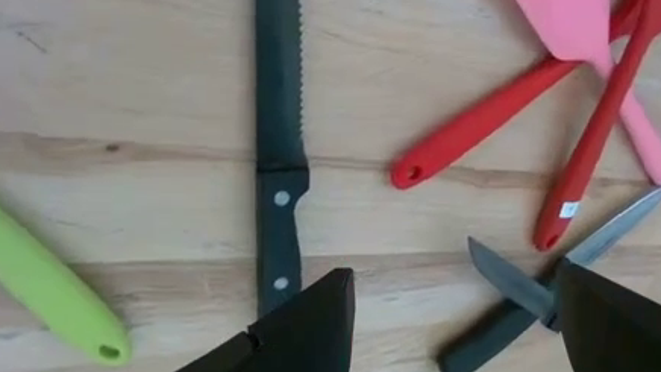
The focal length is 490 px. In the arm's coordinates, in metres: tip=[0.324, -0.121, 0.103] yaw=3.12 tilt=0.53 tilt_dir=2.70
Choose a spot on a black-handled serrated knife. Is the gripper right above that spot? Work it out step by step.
Black-handled serrated knife: pixel (276, 146)
Going straight down, the gripper lands at: (303, 119)
Gap right in the picture: about -0.013 m
Gap up in the picture: about -0.007 m
Picture right, in the arm's axes = (cos(yaw), sin(yaw)) = (cos(3.12), sin(3.12)) = (-1.000, 0.022)
Picture up, in the arm's axes = (-sin(yaw), cos(yaw)) = (-0.022, -1.000)
Move = gap right * picture right + gap up * picture up = -0.013 * (-1.000, 0.022) + (-0.007) * (-0.022, -1.000) = (0.013, 0.007) m
New position = tip + move = (0.324, -0.121) + (0.013, 0.007) = (0.337, -0.114) m
Distance to move = sqrt(0.013^2 + 0.007^2) = 0.015 m
Lined up (within 0.02 m)? 0.015 < 0.02, so yes
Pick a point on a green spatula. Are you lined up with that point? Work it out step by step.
Green spatula: pixel (8, 260)
Going straight down, the gripper lands at: (303, 119)
Gap right in the picture: about -0.105 m
Gap up in the picture: about -0.029 m
Picture right, in the arm's axes = (cos(yaw), sin(yaw)) = (cos(3.12), sin(3.12)) = (-1.000, 0.022)
Picture up, in the arm's axes = (-sin(yaw), cos(yaw)) = (-0.022, -1.000)
Move = gap right * picture right + gap up * picture up = -0.105 * (-1.000, 0.022) + (-0.029) * (-0.022, -1.000) = (0.106, 0.027) m
New position = tip + move = (0.324, -0.121) + (0.106, 0.027) = (0.430, -0.094) m
Distance to move = sqrt(0.106^2 + 0.027^2) = 0.109 m
Lined up (within 0.02 m)? 0.109 >= 0.02, so no
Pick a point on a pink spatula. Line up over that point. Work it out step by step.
Pink spatula: pixel (582, 23)
Going straight down, the gripper lands at: (303, 119)
Gap right in the picture: about 0.126 m
Gap up in the picture: about 0.025 m
Picture right, in the arm's axes = (cos(yaw), sin(yaw)) = (cos(3.12), sin(3.12)) = (-1.000, 0.022)
Picture up, in the arm's axes = (-sin(yaw), cos(yaw)) = (-0.022, -1.000)
Move = gap right * picture right + gap up * picture up = 0.126 * (-1.000, 0.022) + 0.025 * (-0.022, -1.000) = (-0.127, -0.022) m
New position = tip + move = (0.324, -0.121) + (-0.127, -0.022) = (0.197, -0.143) m
Distance to move = sqrt((-0.127)^2 + (-0.022)^2) = 0.129 m
Lined up already (within 0.02 m)? 0.129 >= 0.02, so no
